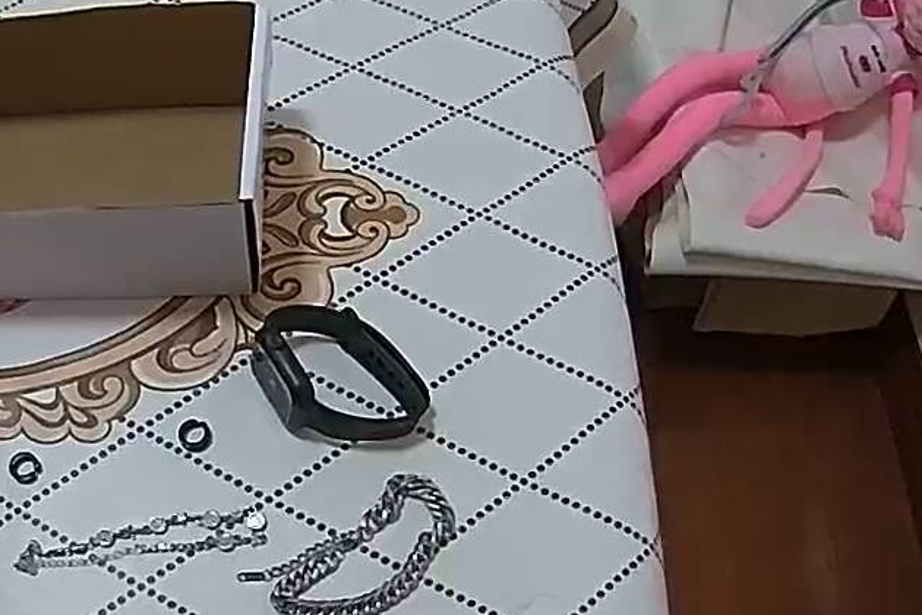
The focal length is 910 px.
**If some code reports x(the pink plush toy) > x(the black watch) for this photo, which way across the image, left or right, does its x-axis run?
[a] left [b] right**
[b] right

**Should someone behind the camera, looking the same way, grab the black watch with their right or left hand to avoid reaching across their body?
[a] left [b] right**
[a] left

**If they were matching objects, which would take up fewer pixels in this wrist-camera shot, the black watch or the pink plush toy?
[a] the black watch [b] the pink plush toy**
[b] the pink plush toy

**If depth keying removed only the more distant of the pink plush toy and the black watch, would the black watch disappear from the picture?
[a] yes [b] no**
[b] no

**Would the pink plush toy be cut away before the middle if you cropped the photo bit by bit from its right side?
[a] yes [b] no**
[a] yes

